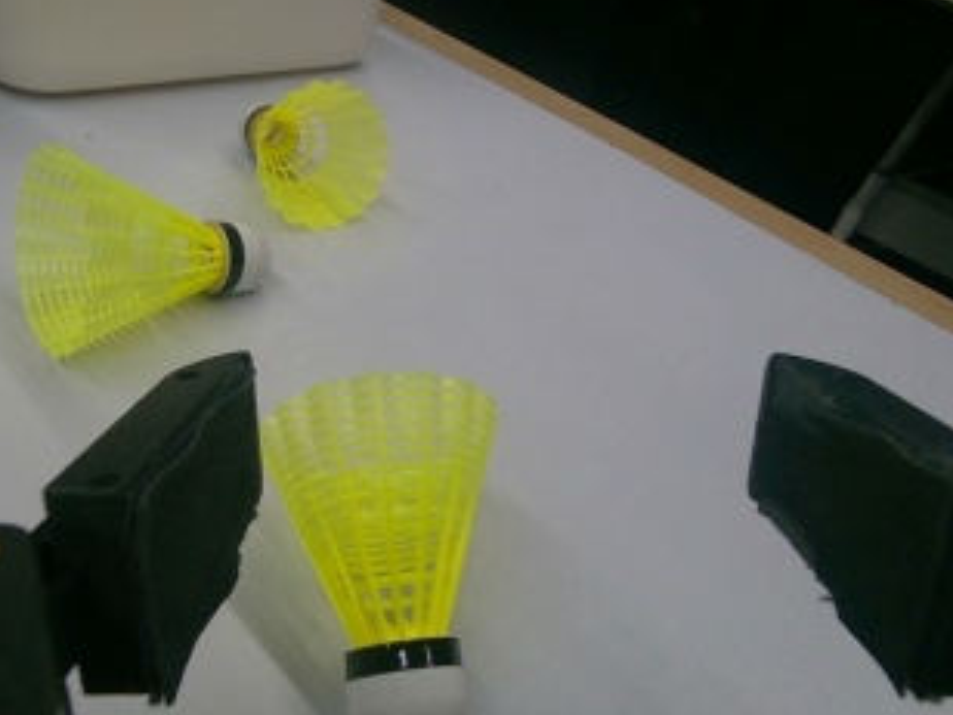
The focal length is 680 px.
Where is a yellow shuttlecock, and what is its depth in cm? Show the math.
Location: (119, 255)
Opposite edges: (91, 344), (154, 199)
Size in pixels = sqrt((154 - 91)^2 + (344 - 199)^2) = 158 px
Actual size ≈ 5.2 cm
Distance = focal length * actual size / size in pixels = 680 * 5.2 / 158 = 22.4 cm
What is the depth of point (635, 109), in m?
1.509
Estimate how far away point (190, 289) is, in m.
0.236
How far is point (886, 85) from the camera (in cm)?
137.0
